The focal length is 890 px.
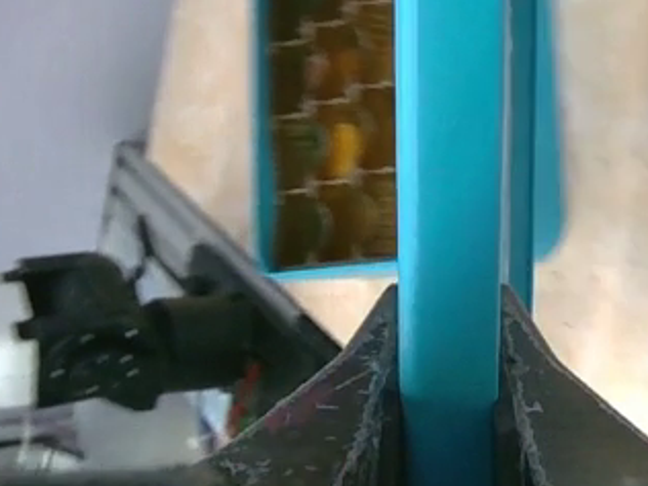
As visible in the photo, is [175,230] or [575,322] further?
[175,230]

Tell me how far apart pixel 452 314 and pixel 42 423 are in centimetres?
73.0

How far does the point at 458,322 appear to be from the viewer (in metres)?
0.097

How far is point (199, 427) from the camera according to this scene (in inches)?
27.40

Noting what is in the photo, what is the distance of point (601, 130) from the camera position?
36.7cm

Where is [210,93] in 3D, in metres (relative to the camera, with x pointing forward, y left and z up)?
(0.705, 0.085, 0.117)

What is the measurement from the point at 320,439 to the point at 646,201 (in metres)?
0.294

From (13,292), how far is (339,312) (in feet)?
0.603

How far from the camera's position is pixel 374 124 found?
44.2 cm

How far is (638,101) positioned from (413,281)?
28.7cm

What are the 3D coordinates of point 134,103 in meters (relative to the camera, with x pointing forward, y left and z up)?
(0.853, 0.171, 0.130)

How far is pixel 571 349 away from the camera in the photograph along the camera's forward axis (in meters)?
0.382

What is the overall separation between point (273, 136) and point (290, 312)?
0.441ft

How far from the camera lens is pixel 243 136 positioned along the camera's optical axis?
65.4 cm

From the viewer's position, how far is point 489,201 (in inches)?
3.71

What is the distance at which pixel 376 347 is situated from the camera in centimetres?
11.2

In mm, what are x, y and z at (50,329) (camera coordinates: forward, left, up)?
(531, 149, -47)

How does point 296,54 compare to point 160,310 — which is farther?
point 160,310

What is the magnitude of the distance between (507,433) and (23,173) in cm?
80.2

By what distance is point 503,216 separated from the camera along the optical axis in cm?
9.6

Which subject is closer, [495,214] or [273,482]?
[273,482]

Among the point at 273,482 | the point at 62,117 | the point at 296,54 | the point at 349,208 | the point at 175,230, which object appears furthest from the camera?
the point at 62,117

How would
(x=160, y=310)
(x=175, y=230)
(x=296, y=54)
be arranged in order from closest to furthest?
(x=296, y=54), (x=160, y=310), (x=175, y=230)
